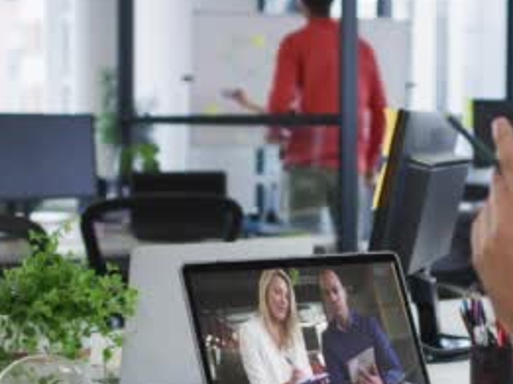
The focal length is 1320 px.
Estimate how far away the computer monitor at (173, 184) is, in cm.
535.5
